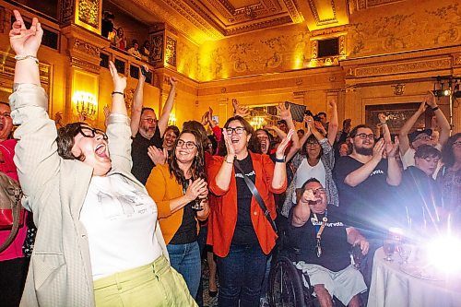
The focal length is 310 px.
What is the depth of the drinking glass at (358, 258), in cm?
285.7
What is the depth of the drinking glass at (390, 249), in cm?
220.7
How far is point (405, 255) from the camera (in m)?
2.12
